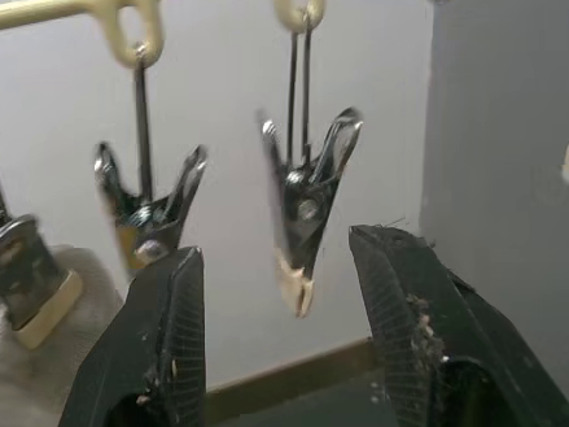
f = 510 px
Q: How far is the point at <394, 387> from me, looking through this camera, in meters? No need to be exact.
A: 0.08 m
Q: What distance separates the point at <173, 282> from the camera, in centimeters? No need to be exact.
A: 8 cm
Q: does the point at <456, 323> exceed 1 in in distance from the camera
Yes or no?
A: Yes
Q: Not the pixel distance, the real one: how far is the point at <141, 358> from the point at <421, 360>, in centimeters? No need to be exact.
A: 4 cm
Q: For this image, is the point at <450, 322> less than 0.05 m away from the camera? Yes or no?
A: No
